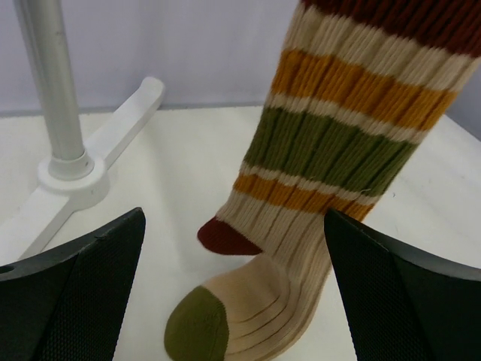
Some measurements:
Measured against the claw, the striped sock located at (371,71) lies right.
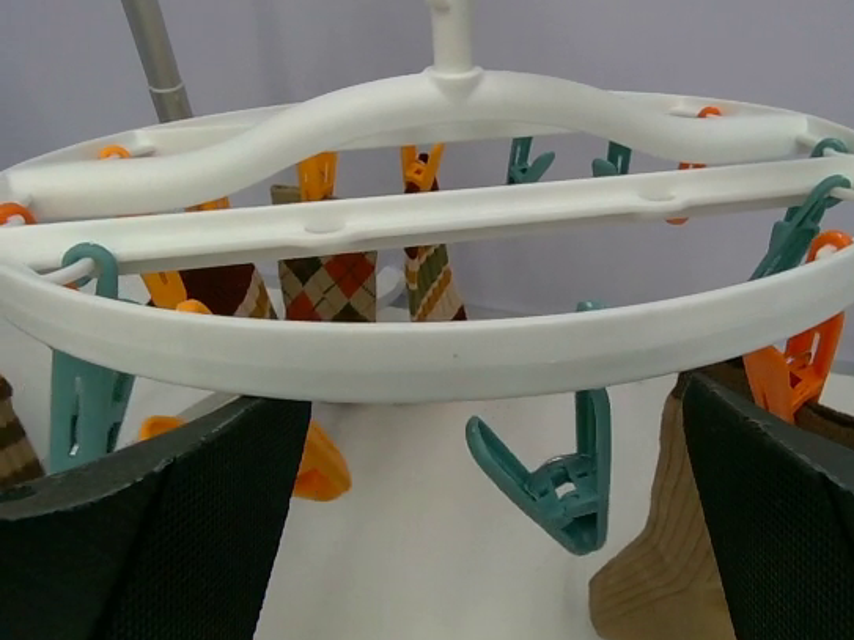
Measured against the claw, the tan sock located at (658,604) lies right.
